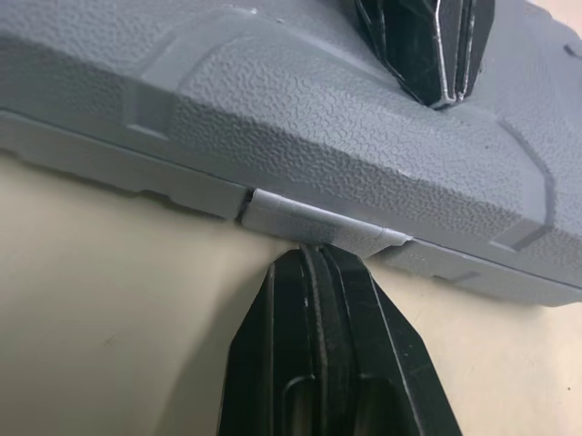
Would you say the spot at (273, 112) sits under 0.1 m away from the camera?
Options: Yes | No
Yes
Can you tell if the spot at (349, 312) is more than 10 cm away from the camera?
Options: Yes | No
No
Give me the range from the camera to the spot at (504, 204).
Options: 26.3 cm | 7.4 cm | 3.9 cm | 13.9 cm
7.4 cm
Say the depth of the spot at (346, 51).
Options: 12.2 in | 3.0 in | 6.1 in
3.0 in
